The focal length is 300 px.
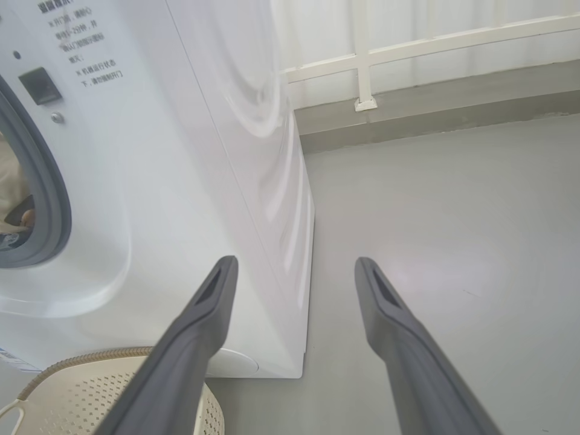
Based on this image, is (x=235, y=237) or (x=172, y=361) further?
(x=235, y=237)

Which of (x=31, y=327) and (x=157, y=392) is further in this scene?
(x=31, y=327)

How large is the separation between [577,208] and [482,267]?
0.242m

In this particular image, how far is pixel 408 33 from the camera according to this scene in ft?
2.898

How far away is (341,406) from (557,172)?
670 mm

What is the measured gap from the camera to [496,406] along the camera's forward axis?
1.178 ft

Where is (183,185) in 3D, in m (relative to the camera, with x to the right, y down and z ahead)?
(-0.076, -0.023, 0.214)

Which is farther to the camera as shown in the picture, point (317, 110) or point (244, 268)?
point (317, 110)

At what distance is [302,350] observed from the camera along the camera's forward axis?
435mm

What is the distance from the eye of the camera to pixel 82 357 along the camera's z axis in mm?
403

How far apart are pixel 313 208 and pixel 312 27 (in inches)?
22.52

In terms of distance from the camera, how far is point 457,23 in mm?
852

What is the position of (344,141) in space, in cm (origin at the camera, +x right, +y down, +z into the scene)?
(17.5, -24.2, 95.7)

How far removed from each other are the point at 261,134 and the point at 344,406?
374mm

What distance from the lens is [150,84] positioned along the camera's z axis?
170 millimetres

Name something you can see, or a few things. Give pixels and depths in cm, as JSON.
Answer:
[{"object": "white railing", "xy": [363, 60], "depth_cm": 88.3}, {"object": "washing machine", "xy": [173, 181], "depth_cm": 21.3}, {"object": "grey-blue rubber gasket", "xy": [46, 181], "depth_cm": 24.5}]

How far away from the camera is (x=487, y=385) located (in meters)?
0.379

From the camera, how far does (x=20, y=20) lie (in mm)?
166
